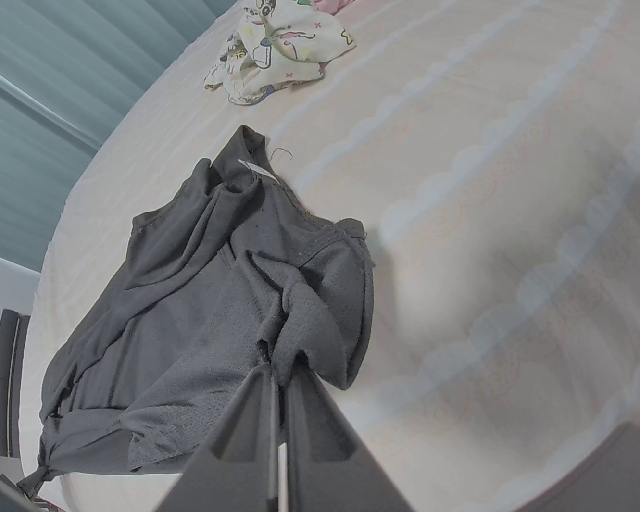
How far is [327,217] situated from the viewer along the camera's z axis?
16.8 centimetres

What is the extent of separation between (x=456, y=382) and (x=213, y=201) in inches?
7.54

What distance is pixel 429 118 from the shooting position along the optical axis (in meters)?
0.157

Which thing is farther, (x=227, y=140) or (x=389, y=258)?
(x=227, y=140)

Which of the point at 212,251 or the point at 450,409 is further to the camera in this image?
the point at 212,251

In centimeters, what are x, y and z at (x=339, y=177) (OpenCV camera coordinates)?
(1.5, -5.6, 17.4)

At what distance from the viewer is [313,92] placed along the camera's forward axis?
222 millimetres

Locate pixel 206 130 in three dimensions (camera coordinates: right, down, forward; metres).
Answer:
(-0.156, -0.178, 0.301)

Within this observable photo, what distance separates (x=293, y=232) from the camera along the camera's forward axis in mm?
156

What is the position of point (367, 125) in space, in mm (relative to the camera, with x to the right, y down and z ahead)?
(39, -99, 179)

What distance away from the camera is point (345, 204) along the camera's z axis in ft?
0.539

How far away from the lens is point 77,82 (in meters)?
0.762

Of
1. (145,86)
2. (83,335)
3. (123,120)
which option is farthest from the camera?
(145,86)

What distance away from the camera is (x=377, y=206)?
154 mm

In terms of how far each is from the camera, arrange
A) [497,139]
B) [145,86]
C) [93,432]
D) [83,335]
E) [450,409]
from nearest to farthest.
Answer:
[450,409]
[497,139]
[93,432]
[83,335]
[145,86]

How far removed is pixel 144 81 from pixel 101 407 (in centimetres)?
159.5

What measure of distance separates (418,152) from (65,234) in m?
1.083

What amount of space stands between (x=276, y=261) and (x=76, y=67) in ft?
5.546

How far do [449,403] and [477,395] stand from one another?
1.3 cm

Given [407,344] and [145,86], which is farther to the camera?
[145,86]

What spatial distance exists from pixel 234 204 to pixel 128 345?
7.46 inches

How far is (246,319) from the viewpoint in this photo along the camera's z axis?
0.139 metres

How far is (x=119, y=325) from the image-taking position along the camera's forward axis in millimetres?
213
